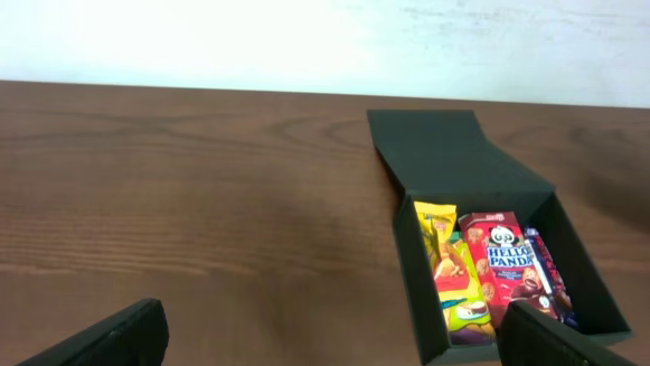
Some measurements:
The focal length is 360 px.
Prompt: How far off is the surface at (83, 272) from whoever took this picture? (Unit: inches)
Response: 17.1 inches

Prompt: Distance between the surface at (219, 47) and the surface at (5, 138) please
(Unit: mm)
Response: 355 millimetres

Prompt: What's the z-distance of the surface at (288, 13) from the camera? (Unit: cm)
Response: 58.9 centimetres

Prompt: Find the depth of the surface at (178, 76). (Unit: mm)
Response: 669 millimetres

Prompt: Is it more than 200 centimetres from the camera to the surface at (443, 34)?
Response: No

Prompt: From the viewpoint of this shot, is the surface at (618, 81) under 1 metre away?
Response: Yes

